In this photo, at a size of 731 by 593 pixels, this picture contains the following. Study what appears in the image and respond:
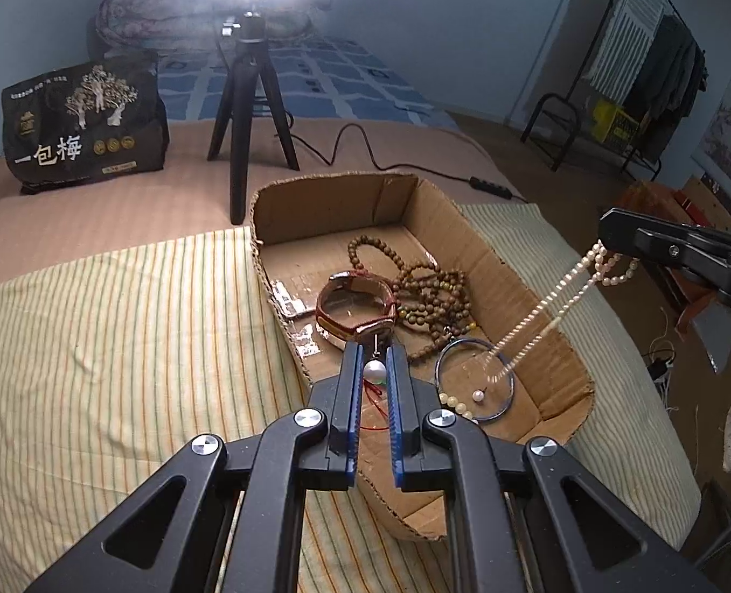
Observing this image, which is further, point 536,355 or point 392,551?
point 536,355

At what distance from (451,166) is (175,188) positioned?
1.280ft

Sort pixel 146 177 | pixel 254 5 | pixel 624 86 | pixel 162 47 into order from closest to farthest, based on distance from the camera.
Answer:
pixel 254 5 → pixel 146 177 → pixel 162 47 → pixel 624 86

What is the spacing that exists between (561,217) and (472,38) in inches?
42.34

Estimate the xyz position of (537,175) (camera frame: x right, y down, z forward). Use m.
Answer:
(0.848, -0.583, 1.392)

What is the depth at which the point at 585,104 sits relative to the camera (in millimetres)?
1620

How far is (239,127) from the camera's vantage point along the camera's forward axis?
0.26 metres

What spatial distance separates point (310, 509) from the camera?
6.60 inches

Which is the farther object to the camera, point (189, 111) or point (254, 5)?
point (189, 111)

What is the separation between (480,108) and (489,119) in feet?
0.35

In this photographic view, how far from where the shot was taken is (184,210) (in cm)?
29.5

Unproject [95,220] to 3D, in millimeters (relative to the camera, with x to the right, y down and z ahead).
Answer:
(-282, -71, 253)

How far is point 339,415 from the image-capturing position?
82mm

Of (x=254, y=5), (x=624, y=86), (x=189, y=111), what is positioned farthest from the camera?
(x=624, y=86)

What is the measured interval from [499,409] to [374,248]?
17.9 centimetres

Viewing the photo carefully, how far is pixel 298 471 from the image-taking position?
0.07 m

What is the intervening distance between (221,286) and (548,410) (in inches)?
11.00

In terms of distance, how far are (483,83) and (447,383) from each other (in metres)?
1.95

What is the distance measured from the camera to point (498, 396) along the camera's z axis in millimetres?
235

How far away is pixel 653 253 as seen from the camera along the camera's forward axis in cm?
10.1

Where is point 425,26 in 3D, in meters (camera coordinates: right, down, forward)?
(0.291, -1.320, 1.213)

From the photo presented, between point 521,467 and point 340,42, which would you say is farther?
point 340,42

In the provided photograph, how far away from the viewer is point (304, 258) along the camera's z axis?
10.90 inches
